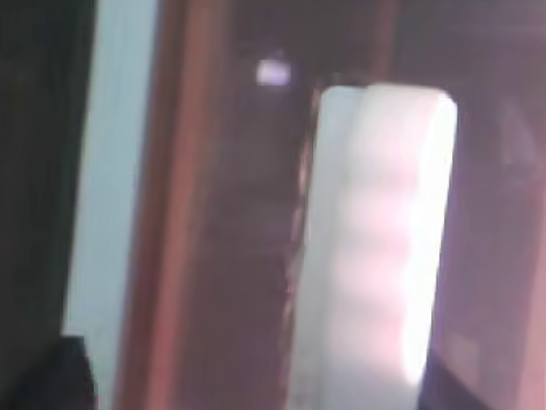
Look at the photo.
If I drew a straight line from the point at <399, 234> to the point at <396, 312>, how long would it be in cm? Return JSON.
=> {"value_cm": 0.9}
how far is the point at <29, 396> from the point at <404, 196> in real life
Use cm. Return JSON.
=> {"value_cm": 5.0}
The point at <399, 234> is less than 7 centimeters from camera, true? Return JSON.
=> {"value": false}
